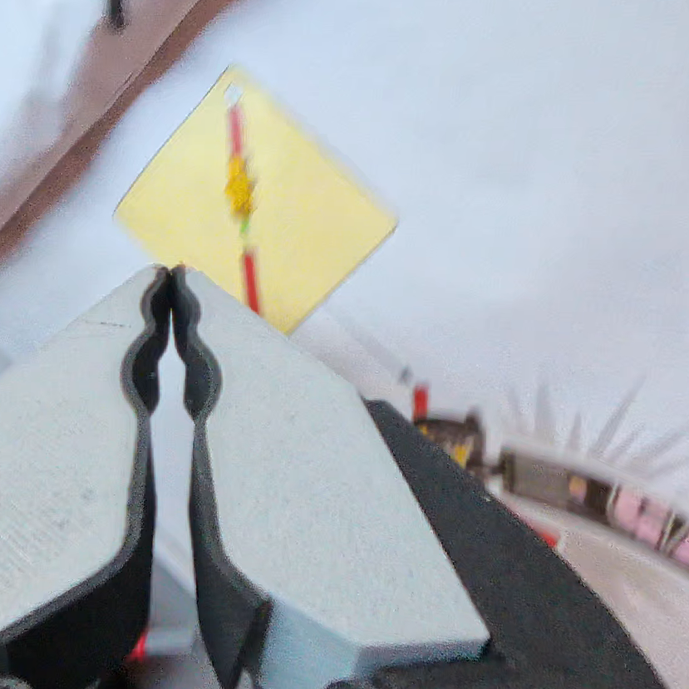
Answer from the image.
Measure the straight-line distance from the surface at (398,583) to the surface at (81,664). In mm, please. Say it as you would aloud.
Thirty-four millimetres.
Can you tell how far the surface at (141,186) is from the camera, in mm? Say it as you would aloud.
One hundred seventy-three millimetres.
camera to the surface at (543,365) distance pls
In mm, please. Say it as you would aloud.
One hundred seventy-five millimetres.
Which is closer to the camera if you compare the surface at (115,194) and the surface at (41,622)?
The surface at (41,622).
